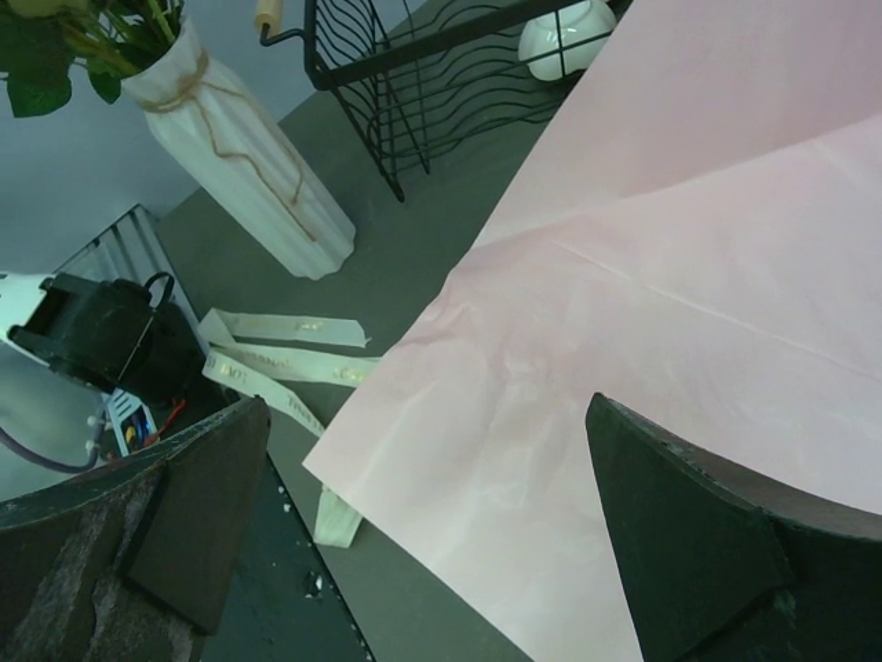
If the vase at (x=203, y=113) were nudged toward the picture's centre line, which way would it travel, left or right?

right

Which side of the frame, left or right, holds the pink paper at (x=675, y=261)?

right

